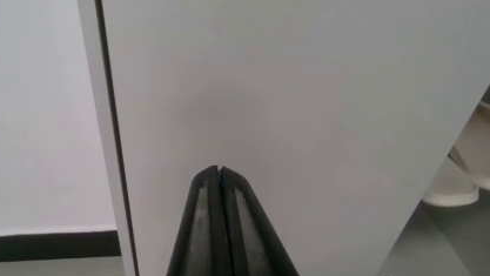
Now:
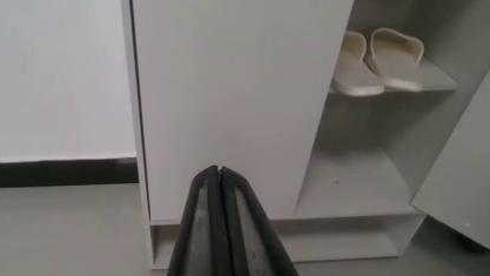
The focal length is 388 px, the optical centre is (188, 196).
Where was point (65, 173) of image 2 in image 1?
[42, 248]
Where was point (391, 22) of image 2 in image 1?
hidden
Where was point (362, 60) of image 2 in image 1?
hidden
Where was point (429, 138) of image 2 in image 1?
out of view
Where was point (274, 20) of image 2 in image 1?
[340, 133]
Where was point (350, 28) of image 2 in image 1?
hidden
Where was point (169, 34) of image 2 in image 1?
[167, 156]
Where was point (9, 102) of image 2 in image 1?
out of view
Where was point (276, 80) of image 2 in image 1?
[333, 207]
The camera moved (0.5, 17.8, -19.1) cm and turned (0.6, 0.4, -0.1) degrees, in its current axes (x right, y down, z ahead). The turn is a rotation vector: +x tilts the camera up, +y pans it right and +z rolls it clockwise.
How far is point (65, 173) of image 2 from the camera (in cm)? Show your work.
Same point in image 1: (42, 248)
Lens distortion: small
With the camera's turn undone = (42, 248) rotated by (-0.6, -0.4, 0.1) degrees = (39, 252)
Parallax in y = 252 - 173 = 79 px
Pixels from centre = 252 - 196 = 56 px
Depth = (focal length * move down - pixels from centre * move ahead) / parallax = (388 * 17.8 - 56 * (-19.1)) / 79 = (6906.4 - (-1069.6)) / 79 = 7976 / 79 = 101.0 cm
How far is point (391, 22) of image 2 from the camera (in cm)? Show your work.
Same point in image 1: hidden, so can't triangulate
Depth by eye ~ 81.1 cm
